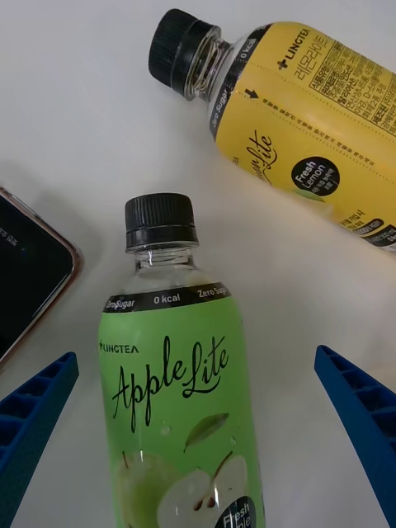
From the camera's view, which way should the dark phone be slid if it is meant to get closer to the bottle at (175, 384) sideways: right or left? right
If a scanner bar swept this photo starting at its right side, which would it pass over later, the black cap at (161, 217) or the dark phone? the dark phone
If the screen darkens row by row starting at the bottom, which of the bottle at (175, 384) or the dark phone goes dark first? the bottle
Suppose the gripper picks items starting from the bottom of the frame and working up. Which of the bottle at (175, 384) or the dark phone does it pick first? the bottle
